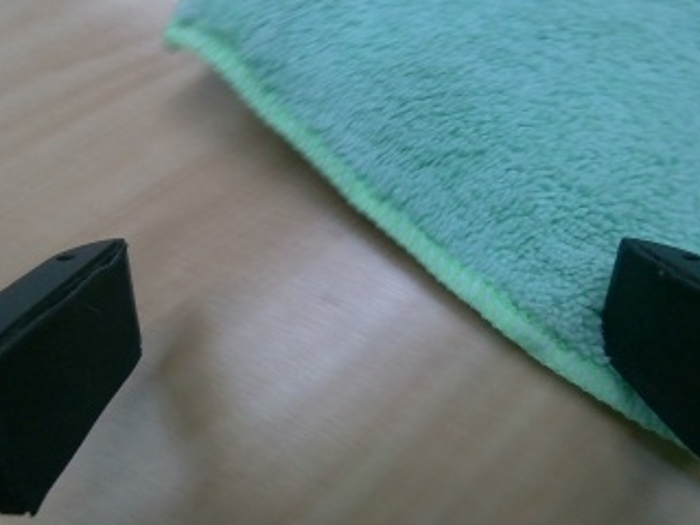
> Now find how far the green cloth at (554, 132) is from the surface at (25, 114). Give it in mm. Return JSON.
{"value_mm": 138}
> The green cloth at (554, 132) and the wooden table at (95, 143): how much farther off is the second one? Give it in mm. Return JSON.
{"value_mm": 22}
> Is the surface at (429, 447) more than 200 mm from where the picture was taken? Return JSON.
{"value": false}
